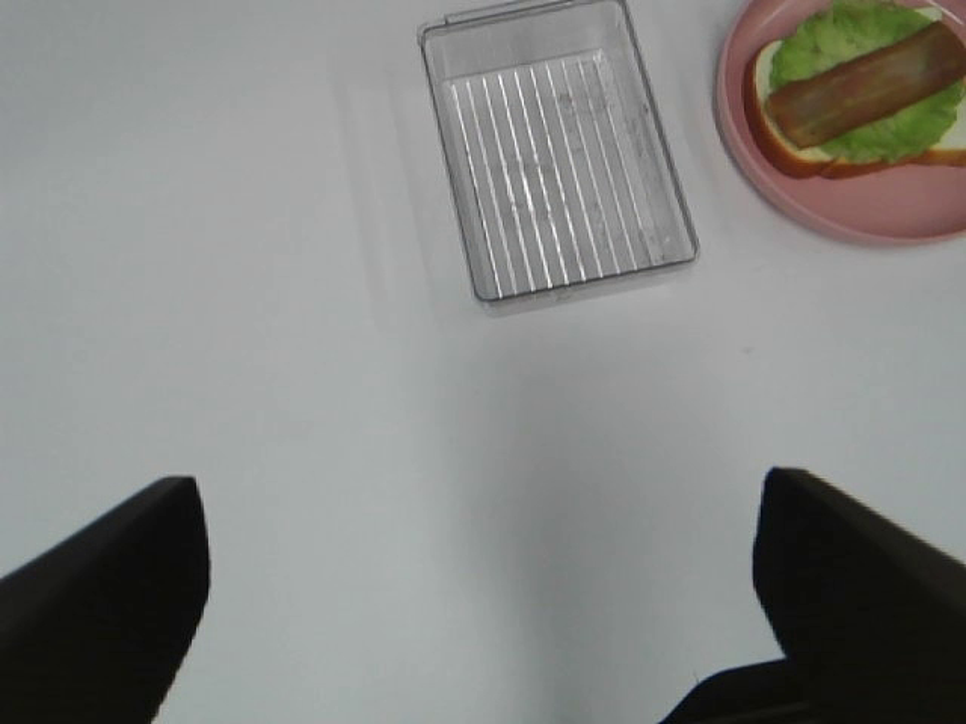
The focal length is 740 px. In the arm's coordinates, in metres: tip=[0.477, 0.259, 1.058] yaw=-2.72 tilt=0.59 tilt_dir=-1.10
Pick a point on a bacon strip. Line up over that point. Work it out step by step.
Bacon strip: pixel (817, 109)
Spot straight below the gripper: (484, 504)
Offset right in the image ~ 0.205 m
Offset up in the image ~ 0.241 m
Image right, in the arm's axes = (cos(yaw), sin(yaw)) = (cos(-2.72), sin(-2.72)) = (-0.912, -0.409)
Image up, in the arm's axes = (-sin(yaw), cos(yaw)) = (0.409, -0.912)
Move = offset right * image right + offset up * image up = 0.205 * (-0.912, -0.409) + 0.241 * (0.409, -0.912) = (-0.088, -0.304) m
New position = tip + move = (0.477, 0.259) + (-0.088, -0.304) = (0.389, -0.045) m
Distance to move = sqrt((-0.088)**2 + (-0.304)**2) = 0.316 m
Lined up already (within 0.02 m)? 0.316 >= 0.02, so no
